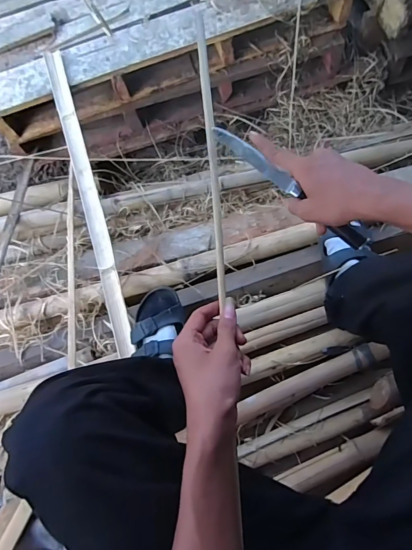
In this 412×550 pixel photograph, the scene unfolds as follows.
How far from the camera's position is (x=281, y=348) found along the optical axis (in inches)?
31.96

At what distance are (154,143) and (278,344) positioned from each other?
2.414 ft

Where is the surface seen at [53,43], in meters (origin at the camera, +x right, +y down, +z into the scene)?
(-0.394, -0.601, 1.017)

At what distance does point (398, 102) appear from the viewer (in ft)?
3.89

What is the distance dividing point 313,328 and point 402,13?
0.83m

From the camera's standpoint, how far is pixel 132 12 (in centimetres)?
99.5

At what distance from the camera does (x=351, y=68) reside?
114.1 cm

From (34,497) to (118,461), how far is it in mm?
74

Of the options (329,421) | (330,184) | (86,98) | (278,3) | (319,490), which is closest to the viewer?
(330,184)

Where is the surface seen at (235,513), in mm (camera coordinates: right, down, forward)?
(29, 225, 359)

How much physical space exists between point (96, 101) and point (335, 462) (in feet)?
3.42

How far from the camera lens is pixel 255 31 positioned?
3.348 ft

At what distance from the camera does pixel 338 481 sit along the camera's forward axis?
0.62 metres

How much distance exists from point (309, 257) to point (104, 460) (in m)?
0.60

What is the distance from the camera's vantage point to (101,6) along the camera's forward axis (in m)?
1.02

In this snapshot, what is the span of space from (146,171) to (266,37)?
530mm

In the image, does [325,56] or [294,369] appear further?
[325,56]

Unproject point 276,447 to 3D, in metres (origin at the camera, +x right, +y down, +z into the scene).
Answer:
(0.144, 0.347, 0.758)

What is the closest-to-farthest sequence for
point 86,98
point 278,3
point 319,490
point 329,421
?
point 319,490
point 329,421
point 278,3
point 86,98

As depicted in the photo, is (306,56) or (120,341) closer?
(120,341)

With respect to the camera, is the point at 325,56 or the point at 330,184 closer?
the point at 330,184

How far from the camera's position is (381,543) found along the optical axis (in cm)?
37.0

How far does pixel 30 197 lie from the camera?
1.07 meters
